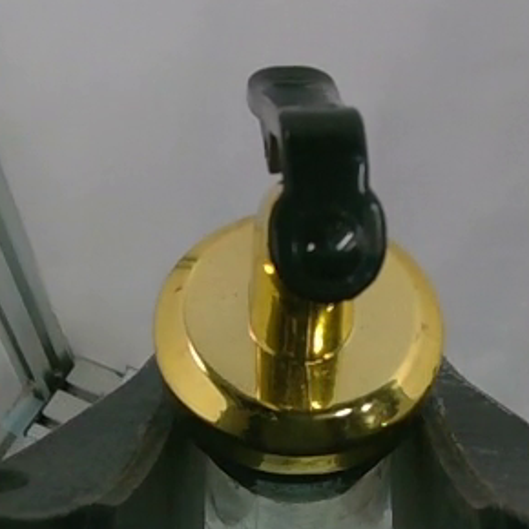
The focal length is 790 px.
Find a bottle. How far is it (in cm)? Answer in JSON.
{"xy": [300, 314], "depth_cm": 9.7}
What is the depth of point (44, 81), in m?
0.372
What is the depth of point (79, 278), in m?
0.500
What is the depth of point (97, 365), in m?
0.585
